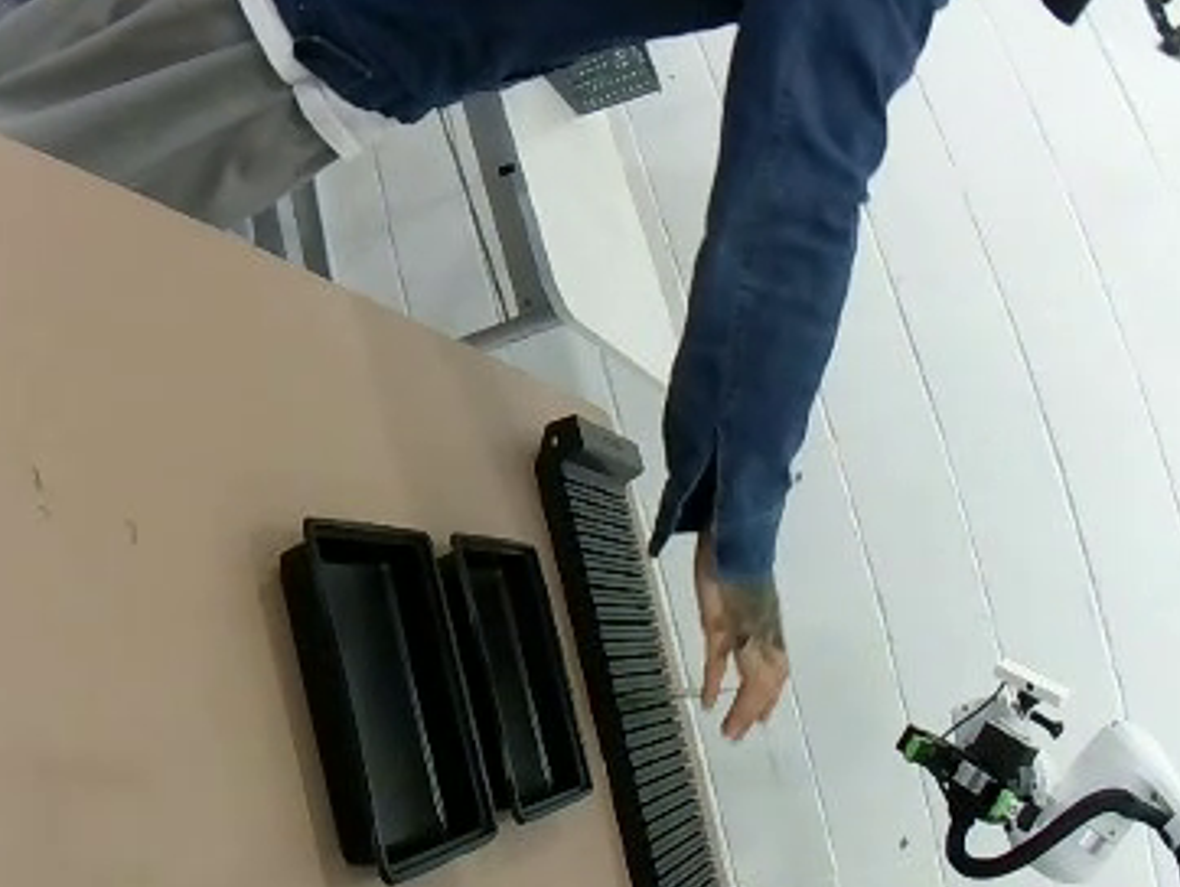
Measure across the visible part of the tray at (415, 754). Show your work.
True size ≈ 18.9 cm
Opposite edges: (348, 521), (425, 868)
Size in the image = √((425 - 348)² + (868 - 521)²) = 355 px
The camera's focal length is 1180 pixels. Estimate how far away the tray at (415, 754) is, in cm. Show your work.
Distance = focal length × true size / size in the image = 1180 × 18.9 / 355 = 62.8 cm
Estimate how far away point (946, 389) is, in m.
1.946
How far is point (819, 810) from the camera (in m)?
2.021
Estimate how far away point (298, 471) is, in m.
0.646
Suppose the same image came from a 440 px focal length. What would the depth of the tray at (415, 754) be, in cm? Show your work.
Distance = focal length × true size / size in the image = 440 × 18.9 / 355 = 23.4 cm
